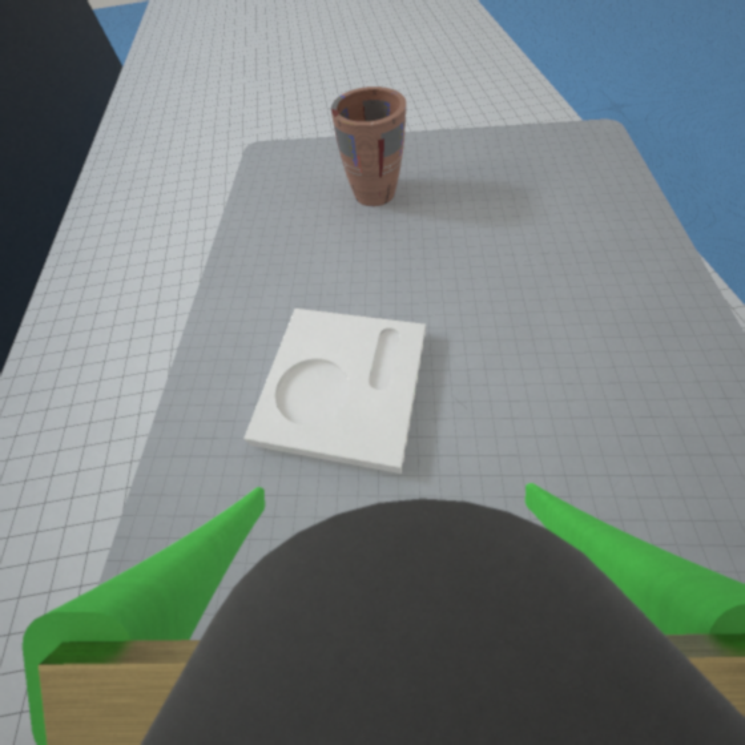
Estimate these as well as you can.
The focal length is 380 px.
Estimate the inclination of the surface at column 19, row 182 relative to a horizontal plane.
Around 90°.
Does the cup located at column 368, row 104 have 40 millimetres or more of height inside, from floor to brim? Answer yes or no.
Yes.
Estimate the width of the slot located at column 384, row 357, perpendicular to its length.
Around 14 millimetres.
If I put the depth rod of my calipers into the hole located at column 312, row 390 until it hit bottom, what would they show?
Around 5 millimetres.
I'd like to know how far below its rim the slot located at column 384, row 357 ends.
Around 4 millimetres.
